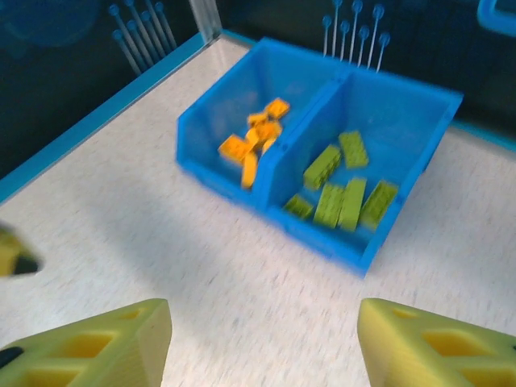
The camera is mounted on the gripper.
[request] If the wrist camera were remounted upside down, on which side of the light green lego seen at <351, 144> would the gripper show up in its photos, right or left?
[reply] Right.
[request] As seen from the camera, a string stretched from the gripper to the green brick seen at <332, 195> would run in which direction, left or right?
[reply] Right.
[request] Which direction in the picture, right or left, would the green brick seen at <332, 195> travel if it were pushed directly away from the gripper?
[reply] Right.
